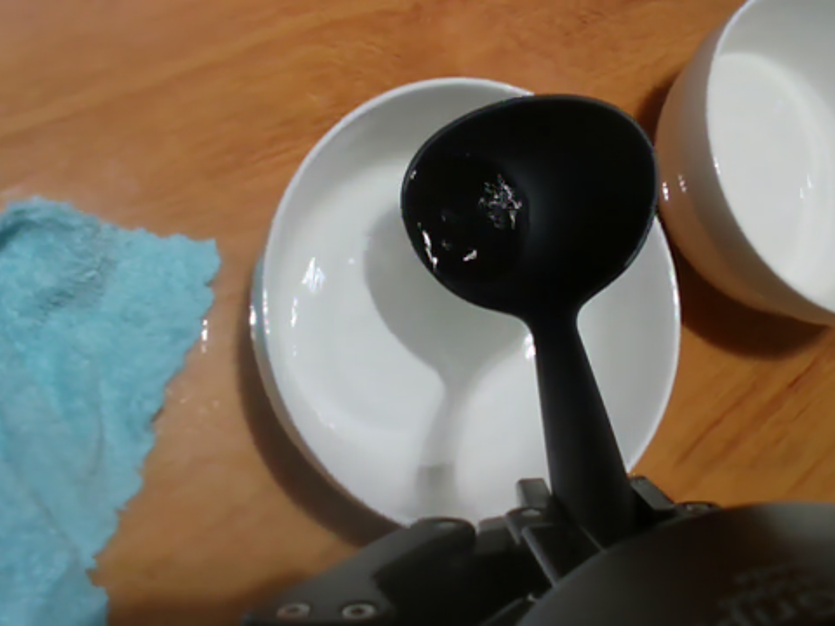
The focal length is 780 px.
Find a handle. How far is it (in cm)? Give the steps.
Position in the image: (590, 487)
Opposite edges: (547, 441), (610, 420)
Size in pixels = √((610 - 547)² + (441 - 420)²) = 66 px
Real size ≈ 1.4 cm
Depth = focal length · real size / size in pixels = 780 · 1.4 / 66 = 16.5 cm
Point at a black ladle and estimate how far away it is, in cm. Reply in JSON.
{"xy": [529, 183], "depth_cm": 24.5}
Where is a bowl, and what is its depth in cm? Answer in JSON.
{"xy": [808, 145], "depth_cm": 48.6}
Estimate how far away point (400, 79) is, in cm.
40.2
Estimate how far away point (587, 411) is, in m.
0.17
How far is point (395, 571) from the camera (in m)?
0.12
